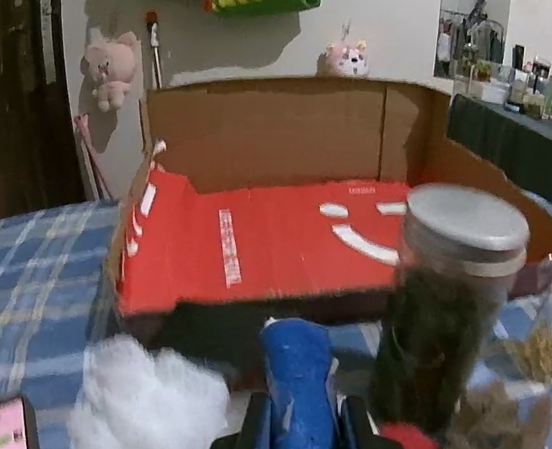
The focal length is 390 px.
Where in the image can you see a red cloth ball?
(408, 443)

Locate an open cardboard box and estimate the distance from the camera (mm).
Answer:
(286, 240), 373 mm

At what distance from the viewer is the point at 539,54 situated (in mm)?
1218

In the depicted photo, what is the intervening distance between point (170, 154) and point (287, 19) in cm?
95.4

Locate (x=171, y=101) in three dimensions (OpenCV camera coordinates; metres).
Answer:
(-0.119, -0.146, 0.426)

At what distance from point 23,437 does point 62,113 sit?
33.89 inches

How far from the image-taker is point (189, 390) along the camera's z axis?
139mm

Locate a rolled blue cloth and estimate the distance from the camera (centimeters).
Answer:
[298, 406], 10.7 centimeters

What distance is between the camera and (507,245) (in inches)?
5.26

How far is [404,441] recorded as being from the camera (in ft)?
0.515

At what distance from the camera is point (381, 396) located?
0.199 metres

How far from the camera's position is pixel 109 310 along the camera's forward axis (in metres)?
0.290

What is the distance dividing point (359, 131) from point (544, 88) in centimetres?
112.8

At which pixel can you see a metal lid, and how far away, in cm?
[468, 220], 14.8 cm

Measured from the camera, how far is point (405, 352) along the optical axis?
174mm

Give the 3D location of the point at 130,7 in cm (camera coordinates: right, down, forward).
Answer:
(-48.2, -74.5, 110.2)

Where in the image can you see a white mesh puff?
(145,412)

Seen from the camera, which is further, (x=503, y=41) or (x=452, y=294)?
(x=503, y=41)

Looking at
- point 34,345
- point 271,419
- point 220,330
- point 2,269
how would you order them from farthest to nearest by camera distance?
1. point 2,269
2. point 34,345
3. point 220,330
4. point 271,419

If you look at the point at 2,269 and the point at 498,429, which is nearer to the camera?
the point at 498,429

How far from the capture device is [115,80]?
3.701ft

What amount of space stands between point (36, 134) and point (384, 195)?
0.853 metres
